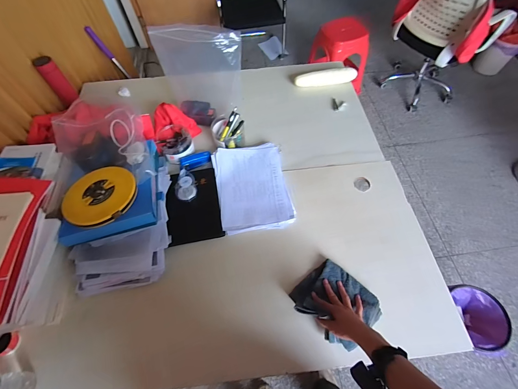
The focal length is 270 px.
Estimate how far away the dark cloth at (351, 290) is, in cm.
69.0
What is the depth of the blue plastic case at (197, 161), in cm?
96.6
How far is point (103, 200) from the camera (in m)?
0.694
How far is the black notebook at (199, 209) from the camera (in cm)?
85.0
